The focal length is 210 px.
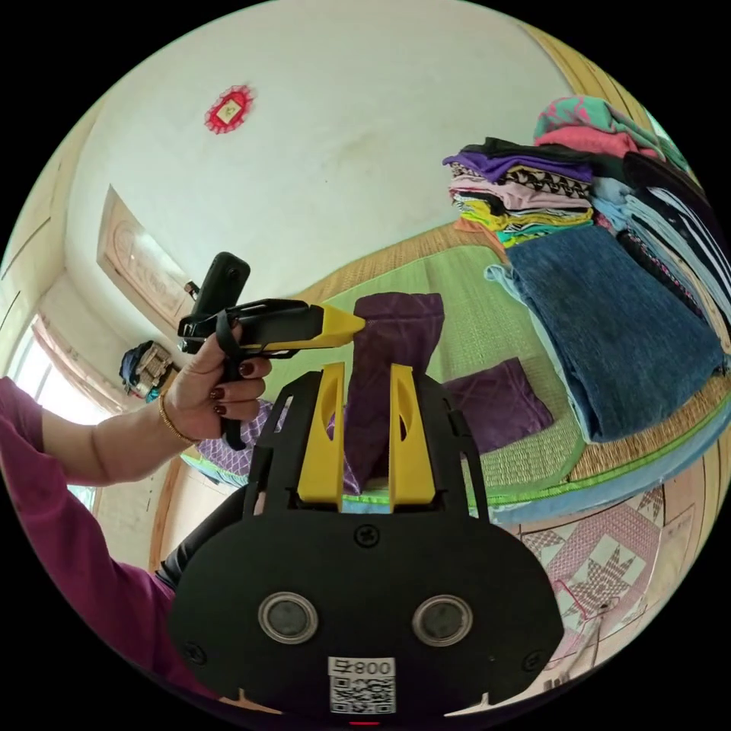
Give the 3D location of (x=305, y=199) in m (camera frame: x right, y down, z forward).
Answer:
(-0.482, -1.303, 1.266)

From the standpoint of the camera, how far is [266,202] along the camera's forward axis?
4.137ft

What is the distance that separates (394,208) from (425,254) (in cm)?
52.2

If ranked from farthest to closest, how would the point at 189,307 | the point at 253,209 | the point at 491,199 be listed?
the point at 189,307 → the point at 253,209 → the point at 491,199

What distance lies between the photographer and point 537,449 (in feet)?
1.20

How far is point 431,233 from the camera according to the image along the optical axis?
1.32 metres

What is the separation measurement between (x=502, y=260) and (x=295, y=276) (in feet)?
5.60

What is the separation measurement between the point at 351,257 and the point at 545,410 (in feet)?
5.67

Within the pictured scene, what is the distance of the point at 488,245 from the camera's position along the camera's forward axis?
903mm

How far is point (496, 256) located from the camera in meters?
0.82

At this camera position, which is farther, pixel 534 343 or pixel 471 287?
pixel 471 287

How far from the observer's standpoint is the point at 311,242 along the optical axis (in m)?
1.55

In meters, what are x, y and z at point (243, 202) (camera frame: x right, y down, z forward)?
(-1.040, -1.399, 1.241)

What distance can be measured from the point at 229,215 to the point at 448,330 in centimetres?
201.9

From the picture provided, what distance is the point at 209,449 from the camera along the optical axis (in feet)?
3.46

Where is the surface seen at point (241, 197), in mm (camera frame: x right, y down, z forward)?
(-1044, -1426, 1206)

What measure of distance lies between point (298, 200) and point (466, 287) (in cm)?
142.2

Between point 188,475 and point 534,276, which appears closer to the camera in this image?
point 534,276

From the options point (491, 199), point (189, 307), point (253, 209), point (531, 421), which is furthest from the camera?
point (189, 307)

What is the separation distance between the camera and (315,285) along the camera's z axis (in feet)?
5.90

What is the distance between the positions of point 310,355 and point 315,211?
1209 millimetres

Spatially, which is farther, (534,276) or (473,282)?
(473,282)

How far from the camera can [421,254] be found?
3.896ft
